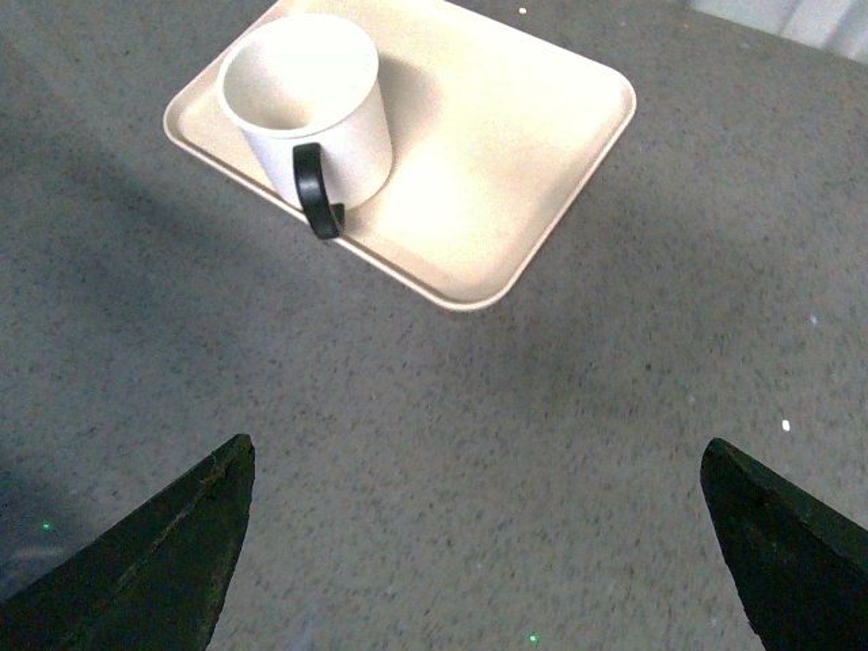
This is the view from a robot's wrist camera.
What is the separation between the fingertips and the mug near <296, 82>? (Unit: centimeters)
31.3 centimeters
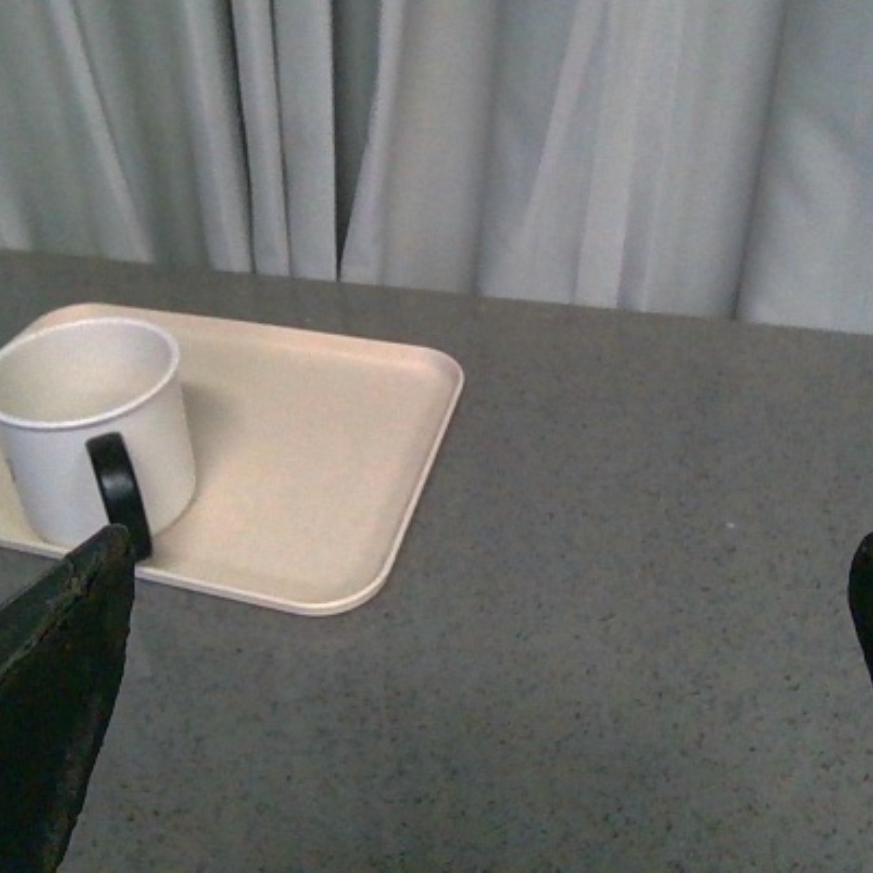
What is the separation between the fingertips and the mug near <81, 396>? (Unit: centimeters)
39.5 centimeters
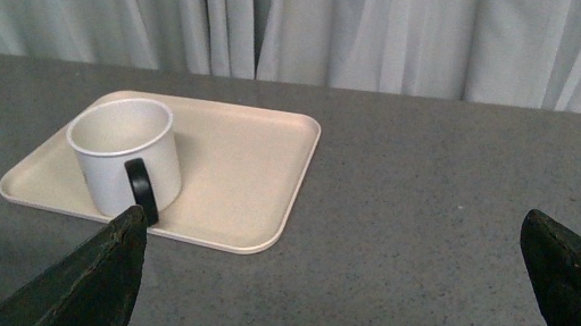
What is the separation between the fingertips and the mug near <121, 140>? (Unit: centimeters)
39.5 centimeters
